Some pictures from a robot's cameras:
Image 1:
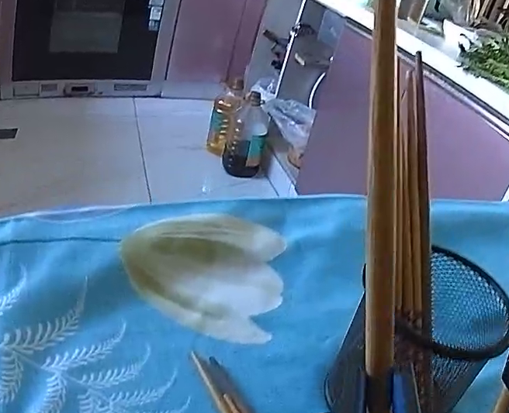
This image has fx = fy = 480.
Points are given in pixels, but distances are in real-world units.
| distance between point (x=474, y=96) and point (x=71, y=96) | 6.9 feet |
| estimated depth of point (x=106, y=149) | 6.5 feet |
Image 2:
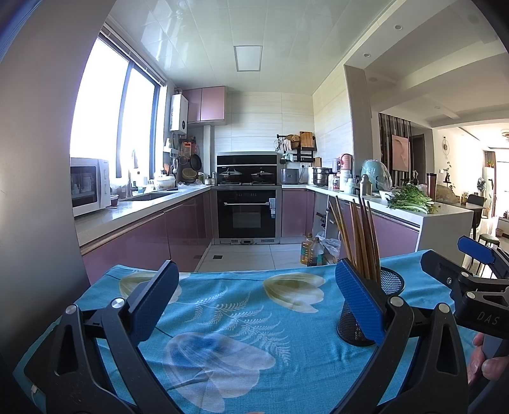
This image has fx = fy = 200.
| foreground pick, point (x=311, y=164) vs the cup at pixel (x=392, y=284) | the cup at pixel (x=392, y=284) |
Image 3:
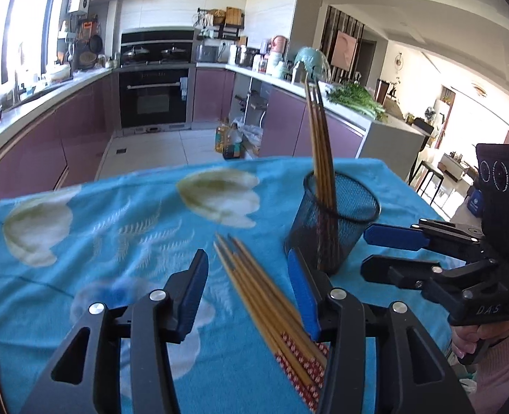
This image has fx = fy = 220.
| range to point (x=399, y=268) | 0.3 feet |
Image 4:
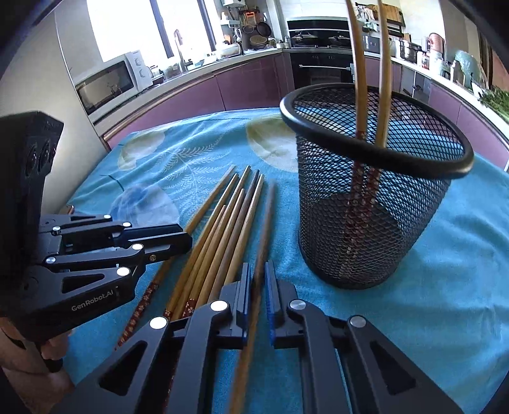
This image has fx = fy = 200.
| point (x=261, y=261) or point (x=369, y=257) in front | point (x=369, y=257) |
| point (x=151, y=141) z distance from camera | 1.1 feet |
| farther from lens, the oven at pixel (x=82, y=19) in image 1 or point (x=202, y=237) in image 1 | the oven at pixel (x=82, y=19) in image 1 |
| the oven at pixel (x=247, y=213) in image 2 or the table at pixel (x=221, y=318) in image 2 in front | the table |
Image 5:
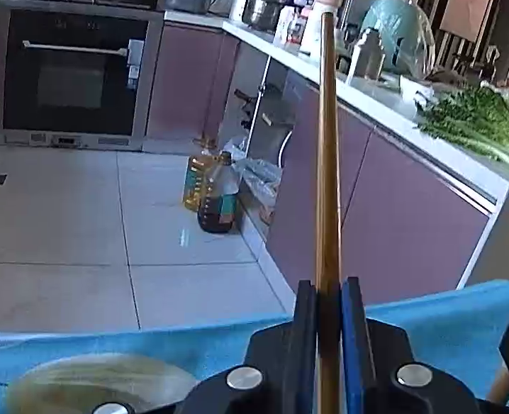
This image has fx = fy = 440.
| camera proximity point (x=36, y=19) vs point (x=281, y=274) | point (x=281, y=274) |
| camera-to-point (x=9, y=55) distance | 6.3 feet |
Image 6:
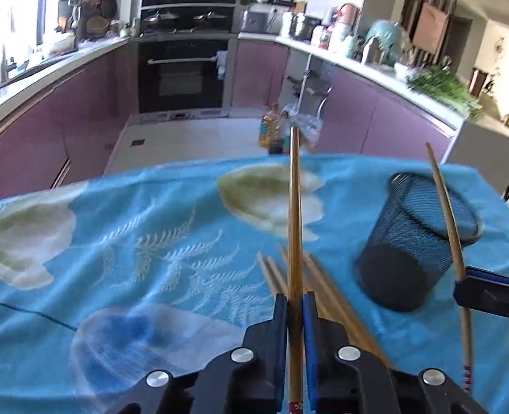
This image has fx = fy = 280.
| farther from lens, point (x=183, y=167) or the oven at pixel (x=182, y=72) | the oven at pixel (x=182, y=72) |
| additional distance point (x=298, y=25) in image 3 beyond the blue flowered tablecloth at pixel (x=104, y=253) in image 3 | 3.8 feet |
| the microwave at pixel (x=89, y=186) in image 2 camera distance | 2.1 feet |
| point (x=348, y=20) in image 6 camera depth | 4.8 feet |
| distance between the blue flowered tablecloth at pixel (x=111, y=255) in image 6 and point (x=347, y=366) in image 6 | 0.8 feet |
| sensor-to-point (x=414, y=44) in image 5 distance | 5.0 feet |
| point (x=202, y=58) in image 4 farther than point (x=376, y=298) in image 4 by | 3.9 feet |
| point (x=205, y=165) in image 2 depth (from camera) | 9.7 feet |
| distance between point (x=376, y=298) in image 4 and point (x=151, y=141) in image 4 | 1.4 feet |
